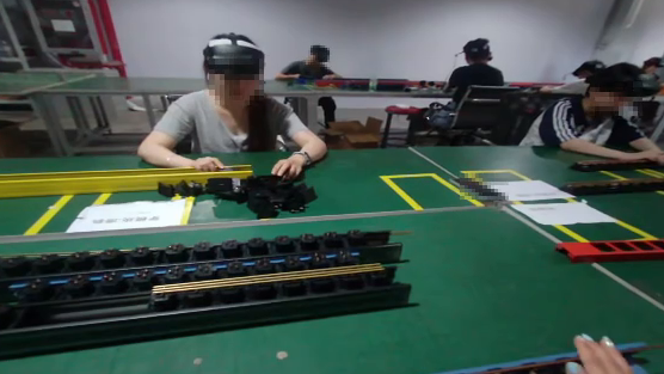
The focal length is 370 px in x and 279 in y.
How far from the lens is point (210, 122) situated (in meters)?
1.377

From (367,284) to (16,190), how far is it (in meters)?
0.951

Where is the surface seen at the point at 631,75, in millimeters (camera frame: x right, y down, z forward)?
(1204, -592, 1522)

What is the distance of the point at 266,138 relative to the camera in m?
1.444

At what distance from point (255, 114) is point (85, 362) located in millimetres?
1127

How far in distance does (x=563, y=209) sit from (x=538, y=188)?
16.7 cm

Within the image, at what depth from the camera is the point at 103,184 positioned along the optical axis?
99.4cm

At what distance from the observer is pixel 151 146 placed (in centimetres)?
123.7

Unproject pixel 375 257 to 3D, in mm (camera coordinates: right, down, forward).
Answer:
(77, 168, 654)

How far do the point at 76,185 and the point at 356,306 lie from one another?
0.873 m

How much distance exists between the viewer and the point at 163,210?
87.2 centimetres

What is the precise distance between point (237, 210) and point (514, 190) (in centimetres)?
78.0

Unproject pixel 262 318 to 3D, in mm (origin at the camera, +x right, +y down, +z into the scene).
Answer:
(-94, 236, 491)

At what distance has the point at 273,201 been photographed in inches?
35.30

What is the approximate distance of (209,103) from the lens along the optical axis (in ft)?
4.272

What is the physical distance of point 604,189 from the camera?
1130 mm

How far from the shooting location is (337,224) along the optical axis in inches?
31.21

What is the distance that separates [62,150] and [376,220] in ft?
12.841
